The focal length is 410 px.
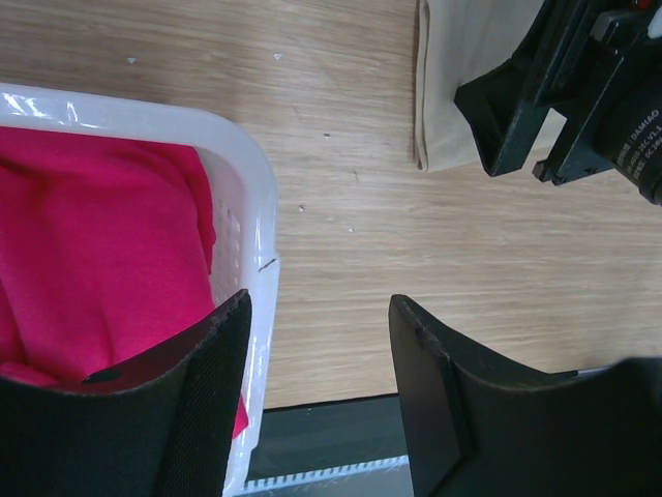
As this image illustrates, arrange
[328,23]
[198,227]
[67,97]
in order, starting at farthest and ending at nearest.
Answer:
[328,23], [198,227], [67,97]

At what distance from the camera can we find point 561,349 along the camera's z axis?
0.490 metres

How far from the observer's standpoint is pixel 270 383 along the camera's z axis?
37.7cm

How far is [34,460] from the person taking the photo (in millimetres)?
43

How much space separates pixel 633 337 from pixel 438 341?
22.49 inches

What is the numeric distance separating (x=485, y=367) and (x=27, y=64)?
0.854ft

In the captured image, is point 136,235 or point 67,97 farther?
point 136,235

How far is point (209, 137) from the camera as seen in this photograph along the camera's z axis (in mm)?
155

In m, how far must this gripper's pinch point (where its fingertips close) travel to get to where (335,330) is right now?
0.225

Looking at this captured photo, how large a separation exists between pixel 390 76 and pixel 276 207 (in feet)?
0.480

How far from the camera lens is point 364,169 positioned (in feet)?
0.975

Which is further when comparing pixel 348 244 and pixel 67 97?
pixel 348 244

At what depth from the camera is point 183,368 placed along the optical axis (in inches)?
3.17

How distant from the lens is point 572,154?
0.675 ft

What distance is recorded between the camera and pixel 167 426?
7.0cm

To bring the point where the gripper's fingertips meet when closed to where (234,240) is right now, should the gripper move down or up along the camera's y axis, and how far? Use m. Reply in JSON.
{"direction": "up", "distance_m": 0.023}

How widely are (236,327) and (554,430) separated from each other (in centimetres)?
9.4

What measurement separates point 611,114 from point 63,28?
0.902 feet

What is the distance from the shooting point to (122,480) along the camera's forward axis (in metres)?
0.060

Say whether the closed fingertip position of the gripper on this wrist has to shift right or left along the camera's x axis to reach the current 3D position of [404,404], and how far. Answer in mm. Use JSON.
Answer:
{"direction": "right", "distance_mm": 25}

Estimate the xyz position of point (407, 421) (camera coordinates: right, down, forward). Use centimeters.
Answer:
(2.2, 5.1, 12.0)

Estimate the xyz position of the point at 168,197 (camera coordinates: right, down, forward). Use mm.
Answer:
(-74, -24, 182)

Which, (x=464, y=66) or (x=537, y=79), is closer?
(x=537, y=79)

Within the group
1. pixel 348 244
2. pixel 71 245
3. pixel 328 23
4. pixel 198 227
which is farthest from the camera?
pixel 348 244

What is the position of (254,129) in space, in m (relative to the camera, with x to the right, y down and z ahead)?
(-0.050, -0.078, 0.261)

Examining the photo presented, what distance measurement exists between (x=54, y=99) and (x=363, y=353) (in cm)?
32.4

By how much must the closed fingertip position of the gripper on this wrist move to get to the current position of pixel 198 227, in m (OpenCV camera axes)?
(-0.063, -0.030, 0.050)
